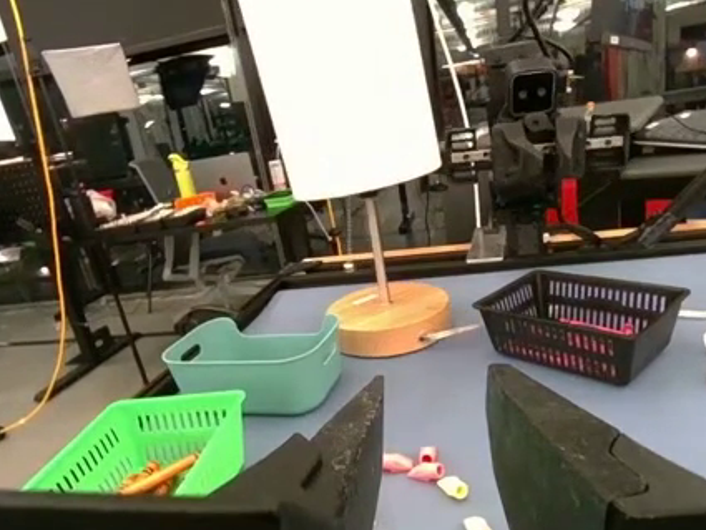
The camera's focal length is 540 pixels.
longest extent of the black slotted basket: 16 cm
camera-nearest of the pink eraser seen at (429, 471) and the black slotted basket: The pink eraser
